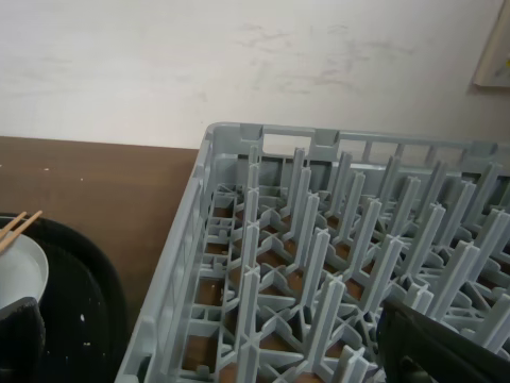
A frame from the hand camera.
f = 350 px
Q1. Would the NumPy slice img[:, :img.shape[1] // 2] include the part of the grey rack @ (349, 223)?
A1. no

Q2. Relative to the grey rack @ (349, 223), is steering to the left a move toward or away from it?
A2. away from

